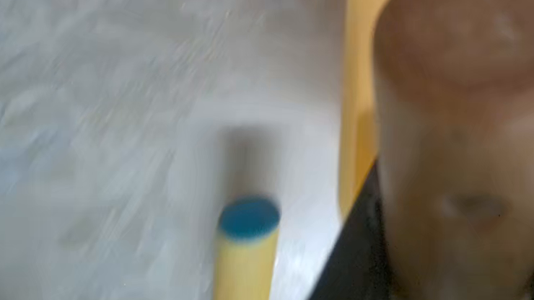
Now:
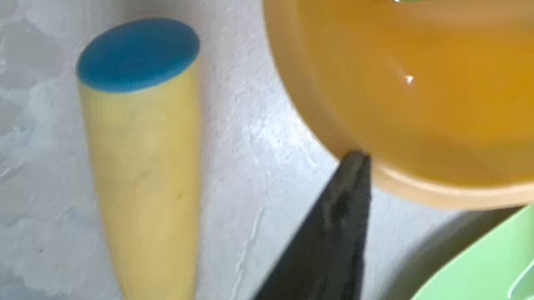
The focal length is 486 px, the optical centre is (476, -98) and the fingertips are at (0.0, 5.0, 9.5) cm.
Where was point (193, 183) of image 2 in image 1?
out of view
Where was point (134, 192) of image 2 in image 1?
out of view
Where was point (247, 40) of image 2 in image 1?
[299, 199]
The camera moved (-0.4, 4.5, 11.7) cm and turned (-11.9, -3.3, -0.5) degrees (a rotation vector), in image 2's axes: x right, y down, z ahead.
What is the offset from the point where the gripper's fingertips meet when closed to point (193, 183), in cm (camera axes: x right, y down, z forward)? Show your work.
Same point in image 1: out of view, so can't triangulate
Depth: about 13.2 cm
Right of the camera: about -7.7 cm
Down from the camera: about 7.2 cm
From the fingertips = (right, down, depth) - fingertips = (-7.7, 7.2, 13.2) - (0.0, 5.0, 9.5) = (-7.7, 2.2, 3.7) cm
If I closed now, would that point be between the fingertips? no
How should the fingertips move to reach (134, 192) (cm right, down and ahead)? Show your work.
Same point in image 1: out of view, so can't triangulate
Depth: about 12.0 cm
Right of the camera: about -8.5 cm
Down from the camera: about 6.8 cm
From the fingertips = (right, down, depth) - fingertips = (-8.5, 6.8, 12.0) - (0.0, 5.0, 9.5) = (-8.5, 1.8, 2.5) cm
If I closed now, would that point be between the fingertips? no
